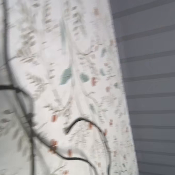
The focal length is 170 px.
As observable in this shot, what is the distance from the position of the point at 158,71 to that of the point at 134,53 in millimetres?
80

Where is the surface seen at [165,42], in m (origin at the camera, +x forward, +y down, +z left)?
(0.467, -0.100, -0.194)

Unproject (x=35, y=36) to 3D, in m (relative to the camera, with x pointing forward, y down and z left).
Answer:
(0.191, -0.049, 0.056)

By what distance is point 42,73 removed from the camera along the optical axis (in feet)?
0.640

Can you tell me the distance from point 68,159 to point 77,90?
95mm

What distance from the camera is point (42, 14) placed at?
0.205 metres

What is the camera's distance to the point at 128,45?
50.2 cm

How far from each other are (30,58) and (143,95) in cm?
43.7

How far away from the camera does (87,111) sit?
0.287 metres

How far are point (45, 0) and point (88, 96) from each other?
143 millimetres

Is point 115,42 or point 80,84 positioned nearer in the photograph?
point 80,84

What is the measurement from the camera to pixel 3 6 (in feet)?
0.517

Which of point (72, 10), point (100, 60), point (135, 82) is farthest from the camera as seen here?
point (135, 82)

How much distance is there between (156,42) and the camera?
474 millimetres

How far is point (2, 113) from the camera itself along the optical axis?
142mm

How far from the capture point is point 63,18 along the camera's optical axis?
24.5cm

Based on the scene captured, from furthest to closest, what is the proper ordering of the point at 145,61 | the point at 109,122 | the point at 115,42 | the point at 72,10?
the point at 145,61 → the point at 115,42 → the point at 109,122 → the point at 72,10

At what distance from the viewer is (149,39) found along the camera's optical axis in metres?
0.477

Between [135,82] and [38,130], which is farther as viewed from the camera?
[135,82]

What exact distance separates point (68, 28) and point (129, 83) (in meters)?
0.340

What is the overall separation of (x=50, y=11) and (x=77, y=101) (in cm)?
11.5

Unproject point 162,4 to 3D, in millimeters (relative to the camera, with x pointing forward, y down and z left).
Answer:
(436, -171, -170)

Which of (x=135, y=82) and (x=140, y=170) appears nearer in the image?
(x=135, y=82)
